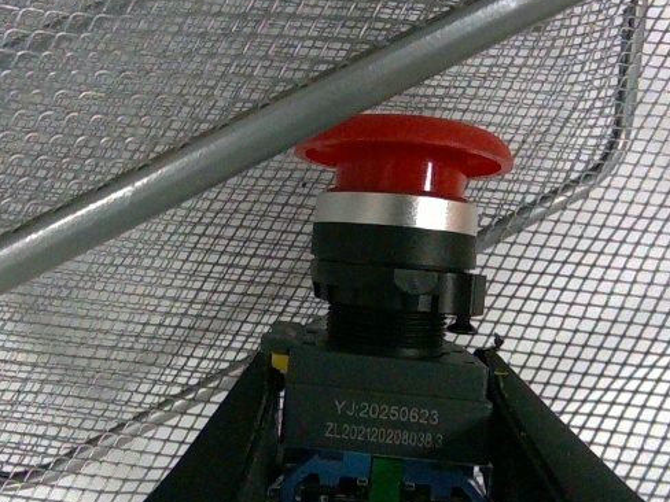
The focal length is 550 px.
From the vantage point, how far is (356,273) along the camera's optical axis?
0.283ft

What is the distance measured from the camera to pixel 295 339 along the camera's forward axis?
8.9 centimetres

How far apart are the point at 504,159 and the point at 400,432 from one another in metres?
0.045

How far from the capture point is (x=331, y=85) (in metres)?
0.087

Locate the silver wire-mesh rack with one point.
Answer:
(290,115)

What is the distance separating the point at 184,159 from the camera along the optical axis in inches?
3.37

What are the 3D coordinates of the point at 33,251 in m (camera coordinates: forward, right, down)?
(0.085, -0.048, 0.000)

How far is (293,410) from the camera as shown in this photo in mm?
83

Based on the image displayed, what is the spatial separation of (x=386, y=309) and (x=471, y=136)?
0.029 meters

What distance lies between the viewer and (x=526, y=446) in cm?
7.6

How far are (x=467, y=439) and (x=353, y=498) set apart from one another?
2.0cm

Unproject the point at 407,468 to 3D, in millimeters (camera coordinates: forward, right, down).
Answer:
(86, 11, 33)

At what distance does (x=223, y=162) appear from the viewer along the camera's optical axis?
0.087 m

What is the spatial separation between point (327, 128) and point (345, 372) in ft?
0.127

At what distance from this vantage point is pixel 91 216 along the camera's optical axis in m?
0.084

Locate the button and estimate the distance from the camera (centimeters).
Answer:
(401, 157), 8.5 centimeters
